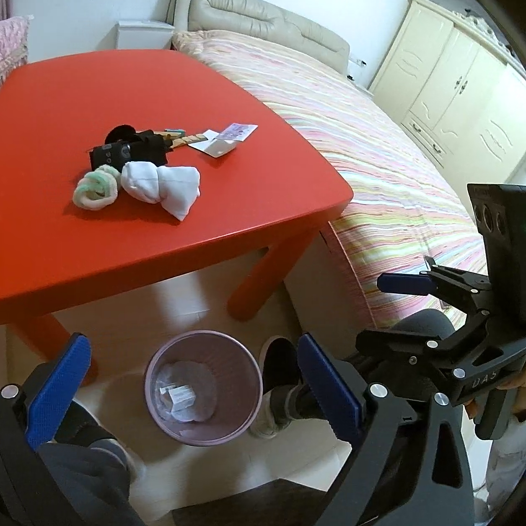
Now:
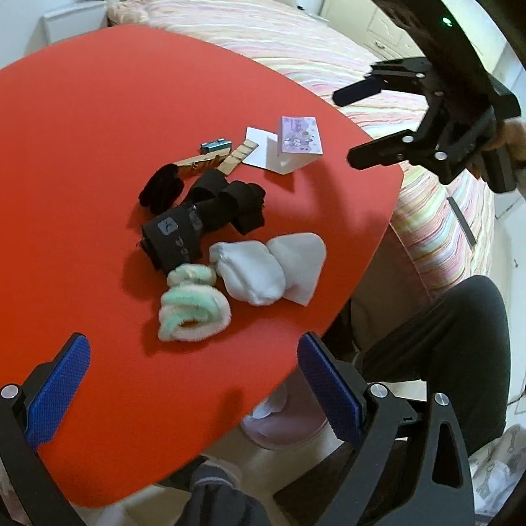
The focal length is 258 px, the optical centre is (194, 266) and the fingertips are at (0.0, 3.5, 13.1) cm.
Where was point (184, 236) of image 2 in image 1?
[112, 153]
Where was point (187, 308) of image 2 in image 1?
[92, 180]
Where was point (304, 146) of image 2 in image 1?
[232, 137]
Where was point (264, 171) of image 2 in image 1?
[200, 152]
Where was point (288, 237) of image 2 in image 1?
[175, 167]
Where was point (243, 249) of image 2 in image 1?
[140, 163]
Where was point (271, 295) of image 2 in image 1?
[147, 193]
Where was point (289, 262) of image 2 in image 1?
[165, 176]
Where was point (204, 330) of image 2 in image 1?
[99, 201]
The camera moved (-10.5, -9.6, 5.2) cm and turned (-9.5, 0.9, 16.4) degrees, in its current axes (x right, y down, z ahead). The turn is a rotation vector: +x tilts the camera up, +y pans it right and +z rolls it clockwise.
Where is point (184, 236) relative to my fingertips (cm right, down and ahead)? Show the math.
Same point in image 1: (112, 153)
Lens distortion: too large to triangulate
Depth by eye ≈ 14.3 cm
Right of the camera = (x − centre x) × depth ÷ focal length = (184 − 194) × 14.3 ÷ 258 = -0.6 cm
Down from the camera = (y − centre y) × depth ÷ focal length = (236 − 266) × 14.3 ÷ 258 = -1.7 cm
From the fingertips = (right, down, depth) − fingertips = (-0.6, -1.7, 14.3) − (0.0, 3.5, 13.1) = (-0.6, -5.2, 1.2) cm
Between the fingers? no
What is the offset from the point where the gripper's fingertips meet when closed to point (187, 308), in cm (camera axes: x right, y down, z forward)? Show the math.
Same point in image 1: (92, 180)
Lens distortion: large, but it mostly cancels out here
With the camera's turn undone = (92, 180) rotated by (9.5, -0.9, -16.4) degrees = (53, 165)
Shift in y = 165 − 308 = -143 px
Pixels from centre = 165 − 266 = -101 px
Depth = (focal length × move down − pixels from centre × move ahead) ÷ shift = (258 × (-9.6) − (-101) × 5.2) ÷ (-143) = (-2476.8 − (-525.2)) ÷ (-143) = -1951.6 ÷ (-143) = 13.6 cm
Right of the camera = (x − centre x) × depth ÷ focal length = (187 − 194) × 13.6 ÷ 258 = -0.4 cm
Down from the camera = (y − centre y) × depth ÷ focal length = (308 − 266) × 13.6 ÷ 258 = 2.2 cm
From the fingertips = (right, down, depth) − fingertips = (-0.4, 2.2, 13.6) − (0.0, 3.5, 13.1) = (-0.4, -1.3, 0.5) cm
Between the fingers? maybe
